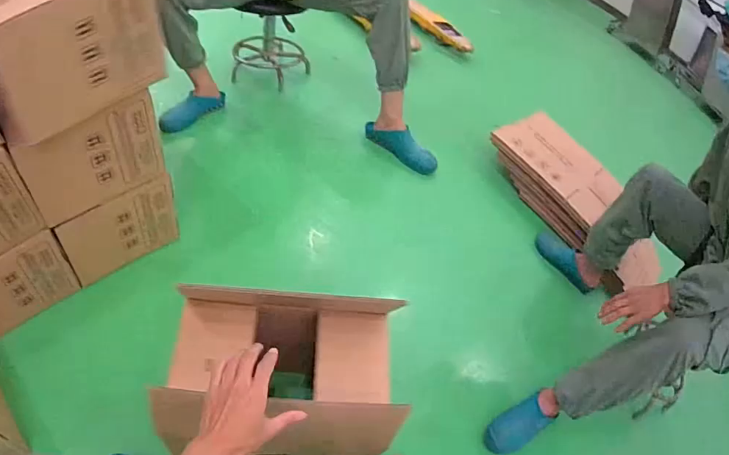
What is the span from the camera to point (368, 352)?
75.1cm

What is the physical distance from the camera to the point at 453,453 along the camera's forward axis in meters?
0.99

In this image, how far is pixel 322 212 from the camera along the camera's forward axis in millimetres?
1461

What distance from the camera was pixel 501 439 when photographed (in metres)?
1.01

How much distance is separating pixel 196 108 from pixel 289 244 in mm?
675

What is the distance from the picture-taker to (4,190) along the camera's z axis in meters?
0.68

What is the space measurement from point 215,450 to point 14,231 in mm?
707

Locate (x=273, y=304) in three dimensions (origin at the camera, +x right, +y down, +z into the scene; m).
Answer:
(-0.156, 0.133, 0.764)

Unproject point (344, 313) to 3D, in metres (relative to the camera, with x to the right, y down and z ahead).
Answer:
(-0.033, 0.148, 0.786)

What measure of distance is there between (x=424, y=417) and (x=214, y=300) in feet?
2.02

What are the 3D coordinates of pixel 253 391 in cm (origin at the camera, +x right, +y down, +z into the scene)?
(-12.3, 19.1, 49.0)

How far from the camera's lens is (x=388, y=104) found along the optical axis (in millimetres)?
1631

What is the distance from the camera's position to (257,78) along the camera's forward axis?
1.85 meters

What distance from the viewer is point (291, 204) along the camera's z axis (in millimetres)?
1456

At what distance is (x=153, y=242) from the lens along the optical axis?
3.701 ft
